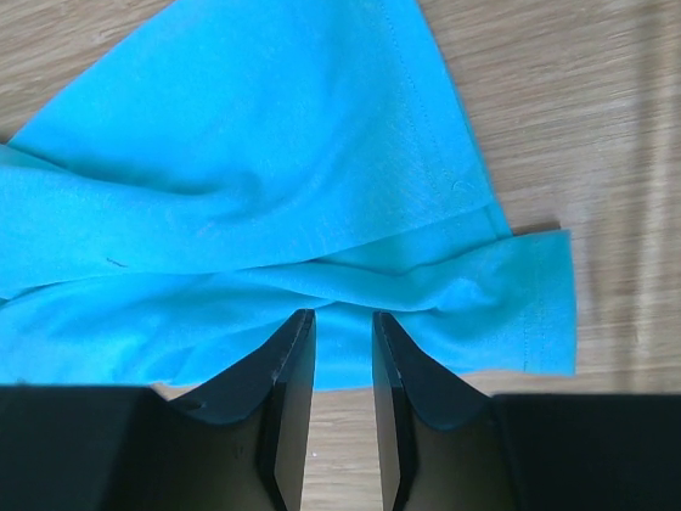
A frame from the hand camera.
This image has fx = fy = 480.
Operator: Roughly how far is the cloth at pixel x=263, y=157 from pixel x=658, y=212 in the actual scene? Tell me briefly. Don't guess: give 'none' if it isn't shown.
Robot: Somewhere around 163 millimetres.
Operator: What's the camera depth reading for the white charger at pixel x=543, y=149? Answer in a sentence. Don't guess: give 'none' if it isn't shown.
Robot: none
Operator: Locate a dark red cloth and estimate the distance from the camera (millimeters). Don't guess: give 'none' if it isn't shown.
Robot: none
